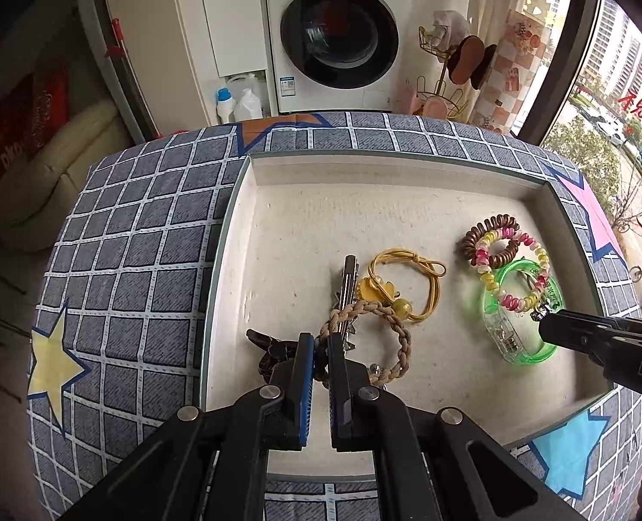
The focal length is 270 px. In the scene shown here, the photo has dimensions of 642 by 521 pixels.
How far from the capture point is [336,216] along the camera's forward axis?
200 mm

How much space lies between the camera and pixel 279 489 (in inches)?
4.34

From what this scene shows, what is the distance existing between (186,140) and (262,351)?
0.849 feet

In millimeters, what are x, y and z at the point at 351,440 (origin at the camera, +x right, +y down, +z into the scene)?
(8, 48, 58)

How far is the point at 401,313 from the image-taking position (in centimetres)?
15.1

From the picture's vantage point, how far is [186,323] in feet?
0.533

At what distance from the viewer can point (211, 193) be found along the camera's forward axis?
0.718 feet

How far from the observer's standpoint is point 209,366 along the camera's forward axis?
120 mm

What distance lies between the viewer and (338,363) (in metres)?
0.091

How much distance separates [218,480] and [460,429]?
0.061 m

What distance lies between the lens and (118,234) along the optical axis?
20.2 centimetres

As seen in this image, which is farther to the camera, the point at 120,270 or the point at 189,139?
the point at 189,139

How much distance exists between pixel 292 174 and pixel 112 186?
0.229 m

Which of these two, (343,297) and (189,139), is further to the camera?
(189,139)

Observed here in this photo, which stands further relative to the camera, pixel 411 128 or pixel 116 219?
pixel 411 128

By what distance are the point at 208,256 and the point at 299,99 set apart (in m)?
1.229

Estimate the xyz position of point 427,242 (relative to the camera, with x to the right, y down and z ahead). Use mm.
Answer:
(80, -14, 187)

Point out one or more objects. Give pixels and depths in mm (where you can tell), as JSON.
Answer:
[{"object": "braided bracelet", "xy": [402, 334]}, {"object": "tray", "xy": [362, 168], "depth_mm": 203}]
